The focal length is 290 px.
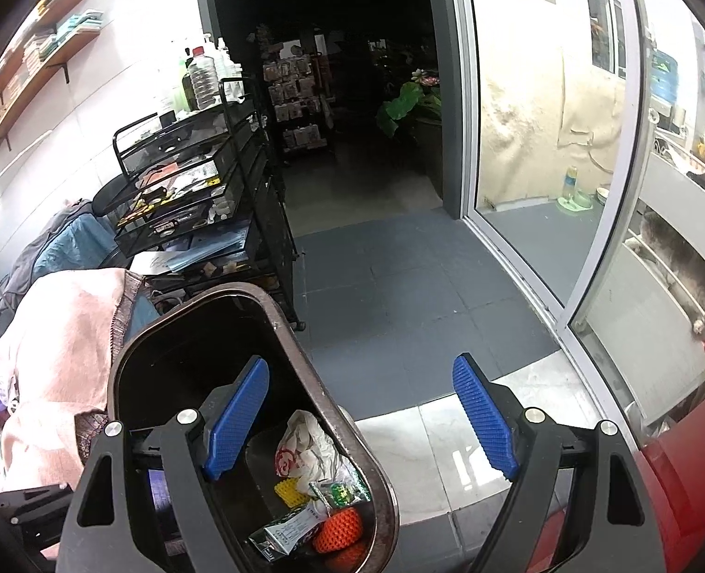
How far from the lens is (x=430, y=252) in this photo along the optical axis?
130.0cm

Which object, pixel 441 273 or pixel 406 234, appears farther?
pixel 406 234

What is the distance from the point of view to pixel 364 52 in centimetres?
255.0

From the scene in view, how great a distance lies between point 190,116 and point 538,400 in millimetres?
1250

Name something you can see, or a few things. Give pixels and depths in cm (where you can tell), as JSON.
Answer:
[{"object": "black wire rack", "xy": [202, 194]}, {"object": "pink cloth", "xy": [58, 347]}, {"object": "crumpled white wrapper", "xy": [309, 444], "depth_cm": 41.9}, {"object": "glass sliding door", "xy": [541, 171]}]

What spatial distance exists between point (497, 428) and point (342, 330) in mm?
981

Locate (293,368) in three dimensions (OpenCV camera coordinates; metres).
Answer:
(-0.044, 0.062, 0.207)

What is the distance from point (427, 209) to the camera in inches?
62.71

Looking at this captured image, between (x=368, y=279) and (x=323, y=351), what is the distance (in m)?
0.40

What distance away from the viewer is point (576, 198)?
1.36 m

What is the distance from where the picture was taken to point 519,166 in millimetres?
1223

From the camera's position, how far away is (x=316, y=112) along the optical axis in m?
2.64

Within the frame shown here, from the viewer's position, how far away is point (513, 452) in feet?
0.20

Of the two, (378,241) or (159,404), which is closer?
(159,404)

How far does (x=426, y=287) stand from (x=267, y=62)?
2.88 metres

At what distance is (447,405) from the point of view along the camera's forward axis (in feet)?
2.50

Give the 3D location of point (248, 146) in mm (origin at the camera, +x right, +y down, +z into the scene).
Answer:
(-294, -390, 695)

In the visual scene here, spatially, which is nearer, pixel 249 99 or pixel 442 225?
pixel 249 99
